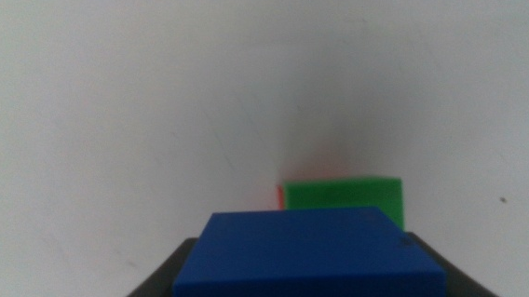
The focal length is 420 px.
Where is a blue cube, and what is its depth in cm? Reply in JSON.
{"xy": [317, 267], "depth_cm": 11.0}
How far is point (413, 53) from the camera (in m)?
0.287
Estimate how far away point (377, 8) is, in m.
0.288
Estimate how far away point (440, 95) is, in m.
0.287
